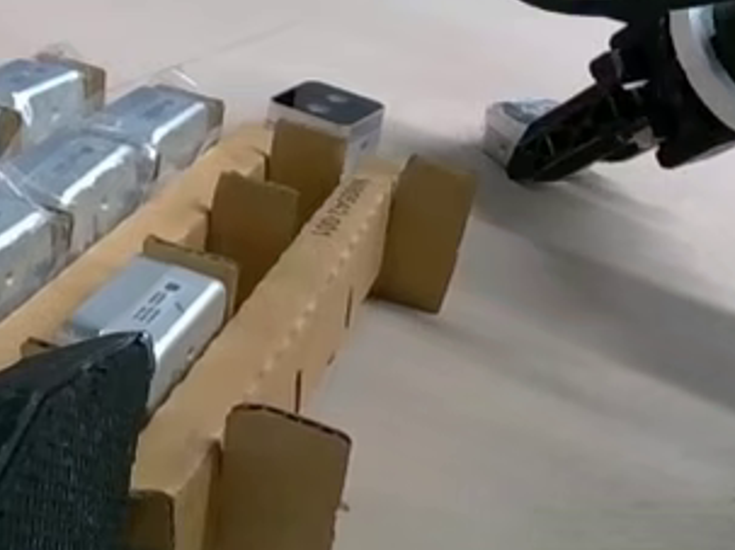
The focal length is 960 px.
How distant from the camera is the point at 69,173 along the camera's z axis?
25.2 centimetres

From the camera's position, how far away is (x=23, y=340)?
8.02 inches

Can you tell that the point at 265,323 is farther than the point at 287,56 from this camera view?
No

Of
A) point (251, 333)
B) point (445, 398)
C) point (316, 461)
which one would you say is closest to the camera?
point (316, 461)

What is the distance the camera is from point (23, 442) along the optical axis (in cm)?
7.1

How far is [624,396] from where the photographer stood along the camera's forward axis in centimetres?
29.4

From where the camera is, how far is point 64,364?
0.283 ft

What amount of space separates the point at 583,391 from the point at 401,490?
0.265 feet

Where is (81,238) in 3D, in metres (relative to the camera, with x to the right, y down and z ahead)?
(-0.072, -0.009, 0.241)

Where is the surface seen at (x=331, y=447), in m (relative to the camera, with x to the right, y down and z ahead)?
(-0.007, 0.033, 0.184)

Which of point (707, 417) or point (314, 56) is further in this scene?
point (314, 56)

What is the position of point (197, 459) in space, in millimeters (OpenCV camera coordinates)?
(-33, 36, 186)

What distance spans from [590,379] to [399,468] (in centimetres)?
8.3

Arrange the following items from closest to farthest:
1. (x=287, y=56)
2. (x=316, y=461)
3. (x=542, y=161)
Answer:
(x=316, y=461), (x=542, y=161), (x=287, y=56)

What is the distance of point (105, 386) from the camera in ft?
0.29

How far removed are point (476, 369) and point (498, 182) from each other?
0.15 m

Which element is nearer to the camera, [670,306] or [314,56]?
[670,306]

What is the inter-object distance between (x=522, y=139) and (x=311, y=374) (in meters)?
0.20

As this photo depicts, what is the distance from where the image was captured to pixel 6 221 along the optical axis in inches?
8.98

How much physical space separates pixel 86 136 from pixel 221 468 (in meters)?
0.12

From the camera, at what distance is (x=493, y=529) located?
23.3 cm

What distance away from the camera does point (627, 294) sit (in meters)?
0.35

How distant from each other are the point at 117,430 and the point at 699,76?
30.0 cm
